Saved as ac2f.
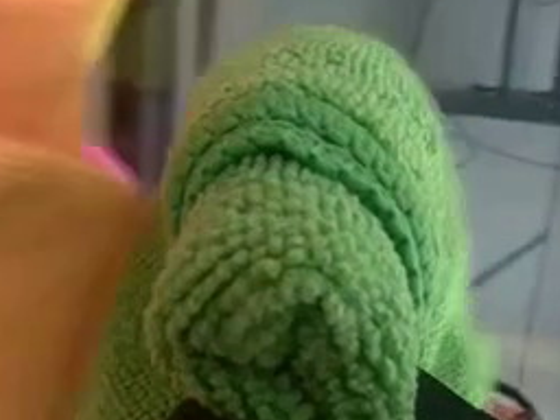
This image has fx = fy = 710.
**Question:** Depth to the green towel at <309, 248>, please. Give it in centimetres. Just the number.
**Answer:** 7.5

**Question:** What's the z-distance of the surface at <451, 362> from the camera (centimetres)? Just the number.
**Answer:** 11.3

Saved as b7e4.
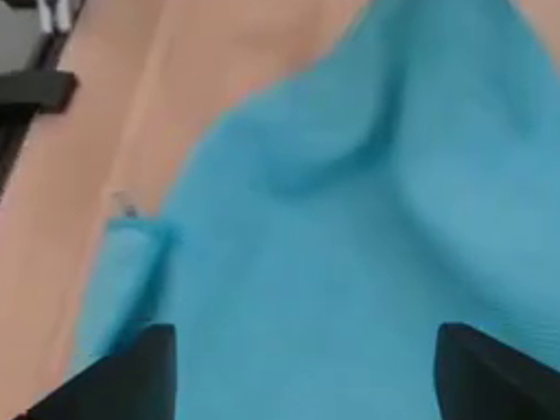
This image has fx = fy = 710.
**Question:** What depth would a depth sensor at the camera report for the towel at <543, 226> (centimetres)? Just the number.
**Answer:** 24.9

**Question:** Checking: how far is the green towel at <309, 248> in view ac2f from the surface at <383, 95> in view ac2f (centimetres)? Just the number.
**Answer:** 3.1

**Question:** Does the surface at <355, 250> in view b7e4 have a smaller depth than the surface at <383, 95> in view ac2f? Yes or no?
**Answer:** no

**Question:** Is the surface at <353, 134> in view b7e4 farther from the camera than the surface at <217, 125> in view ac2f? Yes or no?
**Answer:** yes

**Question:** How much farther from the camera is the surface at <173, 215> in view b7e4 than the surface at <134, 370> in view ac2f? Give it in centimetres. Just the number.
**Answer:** 16.8

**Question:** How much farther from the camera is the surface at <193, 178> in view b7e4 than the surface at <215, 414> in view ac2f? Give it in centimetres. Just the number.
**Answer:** 21.8

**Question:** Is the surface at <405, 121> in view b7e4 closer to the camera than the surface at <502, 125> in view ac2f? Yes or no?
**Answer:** yes

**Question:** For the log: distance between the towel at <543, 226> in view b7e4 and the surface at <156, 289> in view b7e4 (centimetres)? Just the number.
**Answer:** 14.1

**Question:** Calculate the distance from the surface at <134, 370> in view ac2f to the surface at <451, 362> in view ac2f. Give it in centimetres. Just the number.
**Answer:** 5.1

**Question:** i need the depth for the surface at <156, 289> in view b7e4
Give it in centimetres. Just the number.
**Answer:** 26.6

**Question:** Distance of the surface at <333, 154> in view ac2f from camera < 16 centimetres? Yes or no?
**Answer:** yes

